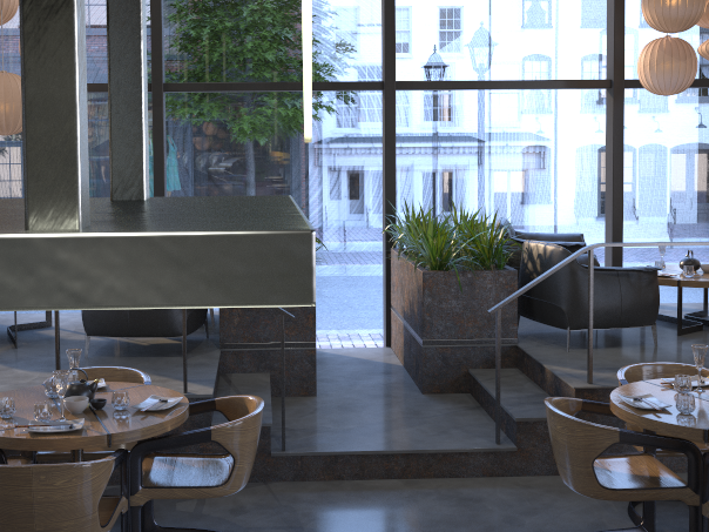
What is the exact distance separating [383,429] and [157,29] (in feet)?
14.1

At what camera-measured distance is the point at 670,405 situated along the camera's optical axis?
4937 mm

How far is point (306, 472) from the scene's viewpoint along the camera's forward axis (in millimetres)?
6269

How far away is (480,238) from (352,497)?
100 inches

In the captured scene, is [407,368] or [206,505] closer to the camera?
[206,505]

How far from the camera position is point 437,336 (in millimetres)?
7663

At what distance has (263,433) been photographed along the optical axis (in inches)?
245

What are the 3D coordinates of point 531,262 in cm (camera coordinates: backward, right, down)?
(-776, 130, -3)

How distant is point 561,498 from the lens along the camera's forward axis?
6009 mm

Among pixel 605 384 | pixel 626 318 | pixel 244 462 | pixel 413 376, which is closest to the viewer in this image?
pixel 244 462

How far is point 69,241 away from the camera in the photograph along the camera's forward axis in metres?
0.53

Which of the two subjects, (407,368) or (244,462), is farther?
(407,368)

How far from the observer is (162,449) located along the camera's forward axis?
4.74m

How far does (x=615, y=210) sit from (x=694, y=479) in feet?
16.5

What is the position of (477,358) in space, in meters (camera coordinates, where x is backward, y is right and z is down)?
(-7.71, 0.89, 0.67)

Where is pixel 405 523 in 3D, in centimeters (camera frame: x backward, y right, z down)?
(-560, 27, 136)

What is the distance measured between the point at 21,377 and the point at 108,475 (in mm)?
2606

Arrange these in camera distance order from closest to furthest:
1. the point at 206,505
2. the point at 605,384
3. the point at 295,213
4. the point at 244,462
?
the point at 295,213 → the point at 244,462 → the point at 206,505 → the point at 605,384

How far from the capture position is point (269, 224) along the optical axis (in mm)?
578

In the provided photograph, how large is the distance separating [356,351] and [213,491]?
14.9 feet

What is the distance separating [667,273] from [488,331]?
1.63m

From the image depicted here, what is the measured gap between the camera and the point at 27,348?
7.56 metres

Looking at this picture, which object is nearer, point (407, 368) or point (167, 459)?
point (167, 459)
